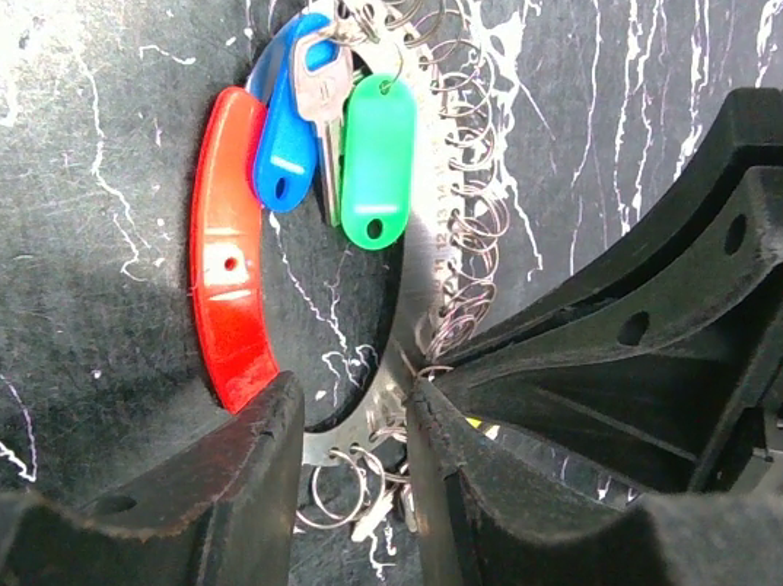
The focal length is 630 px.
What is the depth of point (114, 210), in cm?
14.0
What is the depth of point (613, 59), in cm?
26.0
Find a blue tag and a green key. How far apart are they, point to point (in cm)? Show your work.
Blue tag: at (285, 163), depth ~ 15.6 cm
Green key: at (379, 123), depth ~ 17.1 cm
Offset across the image ~ 2.8 cm
Depth offset = 17.1 - 15.6 = 1.5 cm
Total distance = sqrt(offset across the image**2 + depth offset**2) = sqrt(2.8**2 + 1.5**2) = 3.2 cm
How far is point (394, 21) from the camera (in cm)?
17.5
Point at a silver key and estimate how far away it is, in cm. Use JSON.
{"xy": [320, 86], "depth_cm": 15.8}
